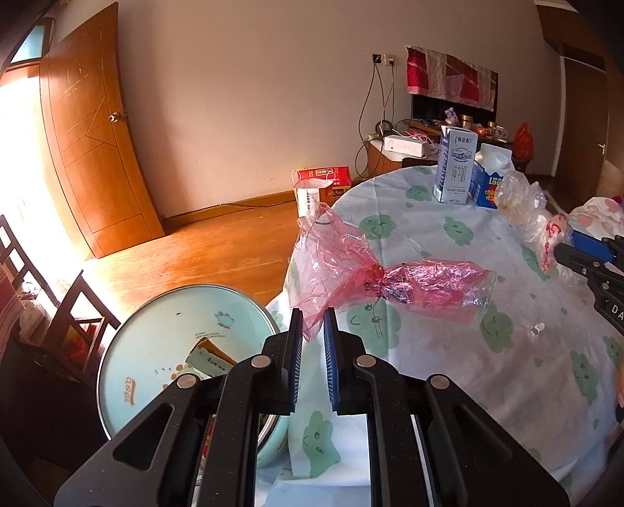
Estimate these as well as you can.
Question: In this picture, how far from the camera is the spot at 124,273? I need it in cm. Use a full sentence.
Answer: From the lens, the spot at 124,273 is about 125.6 cm away.

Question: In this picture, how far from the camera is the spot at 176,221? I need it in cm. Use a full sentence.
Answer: From the lens, the spot at 176,221 is about 159.9 cm away.

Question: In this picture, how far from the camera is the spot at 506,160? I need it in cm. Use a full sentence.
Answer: From the lens, the spot at 506,160 is about 28.5 cm away.

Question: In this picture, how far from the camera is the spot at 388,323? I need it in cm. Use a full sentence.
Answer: From the lens, the spot at 388,323 is about 18.7 cm away.

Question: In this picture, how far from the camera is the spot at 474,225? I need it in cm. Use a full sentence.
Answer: From the lens, the spot at 474,225 is about 29.8 cm away.

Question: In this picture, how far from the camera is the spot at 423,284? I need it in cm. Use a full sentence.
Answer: From the lens, the spot at 423,284 is about 12.1 cm away.

